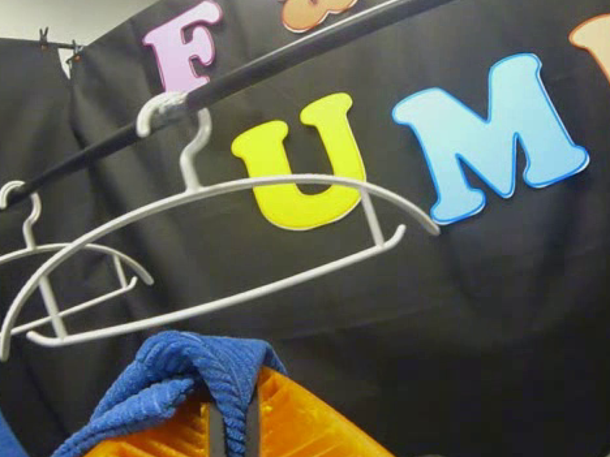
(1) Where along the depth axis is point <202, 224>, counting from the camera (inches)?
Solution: 38.7
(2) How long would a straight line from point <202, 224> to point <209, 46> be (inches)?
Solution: 21.2
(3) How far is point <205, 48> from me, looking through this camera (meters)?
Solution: 0.995
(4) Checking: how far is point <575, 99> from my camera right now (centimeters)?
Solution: 68.3
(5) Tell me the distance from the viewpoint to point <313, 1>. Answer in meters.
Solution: 0.904
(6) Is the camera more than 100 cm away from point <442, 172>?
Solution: No.
